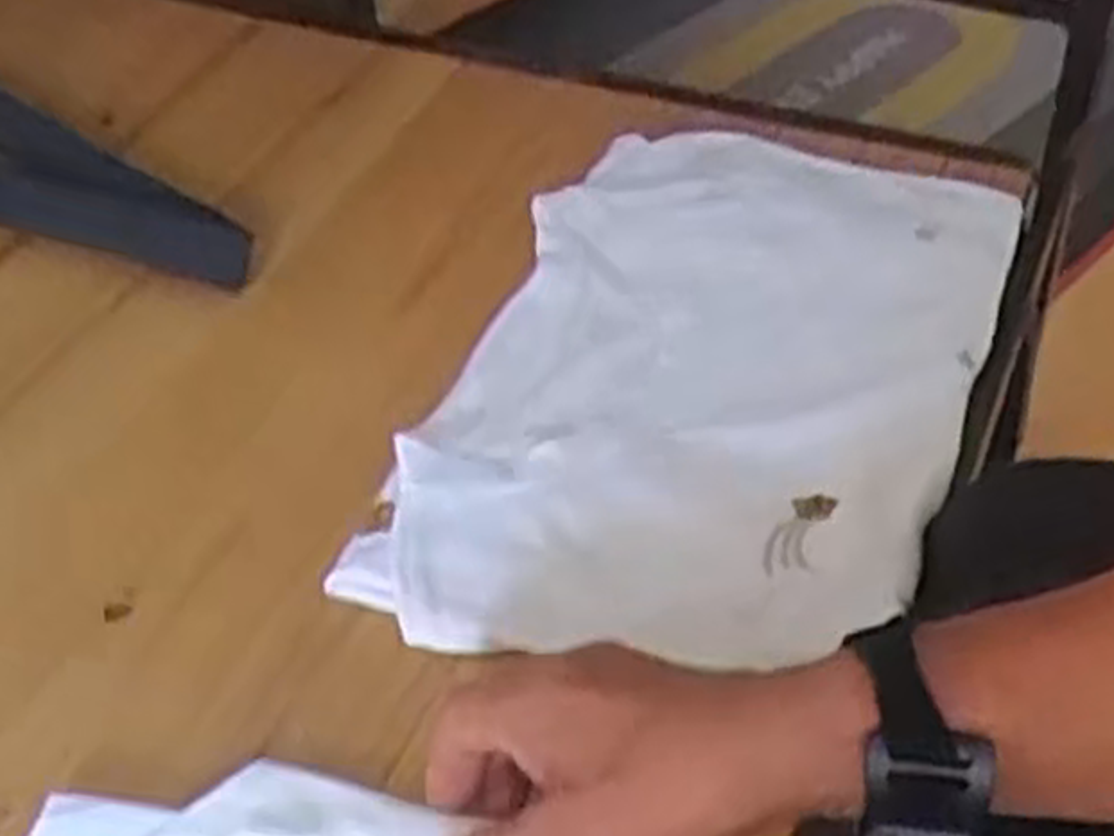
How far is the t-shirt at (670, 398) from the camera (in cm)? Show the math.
Endpoints: (327, 593), (1017, 203)
Physical size ≈ 36.6 cm
Apparent size = √((1017 − 327)² + (593 − 203)²) = 793 px
Focal length ≈ 1440 px
Distance = focal length × physical size ÷ apparent size = 1440 × 36.6 ÷ 793 = 66.5 cm
